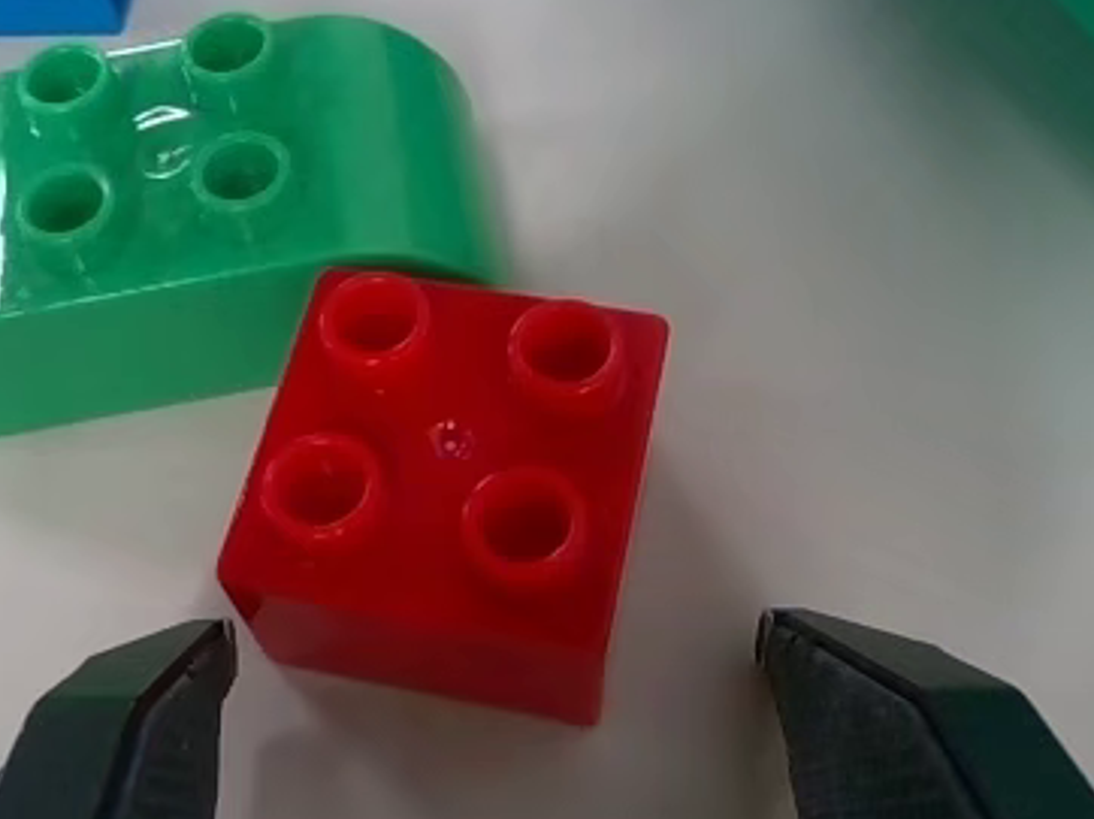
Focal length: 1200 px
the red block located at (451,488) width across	3.0 centimetres.
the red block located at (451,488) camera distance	9.4 centimetres.
